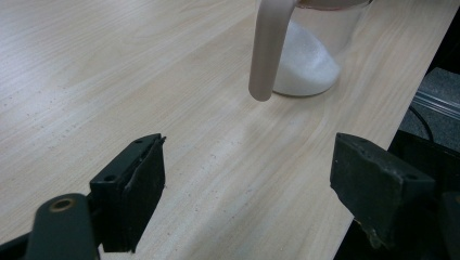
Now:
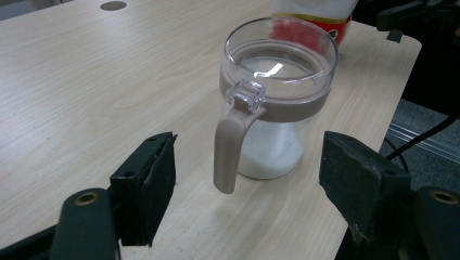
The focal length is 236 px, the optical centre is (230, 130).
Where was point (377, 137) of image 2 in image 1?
[421, 63]
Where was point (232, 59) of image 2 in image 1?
out of view
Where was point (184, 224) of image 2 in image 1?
[217, 135]
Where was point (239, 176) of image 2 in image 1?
[272, 94]
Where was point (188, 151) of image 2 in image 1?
[216, 72]
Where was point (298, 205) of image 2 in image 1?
[337, 121]
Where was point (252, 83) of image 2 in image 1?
out of view
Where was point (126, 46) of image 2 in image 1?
out of view
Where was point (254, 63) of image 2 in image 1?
out of view
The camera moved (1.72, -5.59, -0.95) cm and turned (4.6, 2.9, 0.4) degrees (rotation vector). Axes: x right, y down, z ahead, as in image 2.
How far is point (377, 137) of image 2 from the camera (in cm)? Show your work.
Match in image 1: (421, 63)
Lens distortion: small
Without the rotation = (421, 63) rotated by (-4.6, -2.9, -0.4) degrees = (398, 84)
Parallax in y = 84 - 137 = -53 px
Pixels from centre = 84 - 130 = -46 px
Depth = (focal length · move down - pixels from centre · move ahead) / parallax = (236 · (-5.59) - (-46) · (-0.95)) / (-53) = (-1319.24 - 43.7) / (-53) = -1362.94 / (-53) = 25.7 cm
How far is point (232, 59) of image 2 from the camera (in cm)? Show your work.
Match in image 1: out of view, so can't triangulate
Estimated depth ≈ 16.8 cm
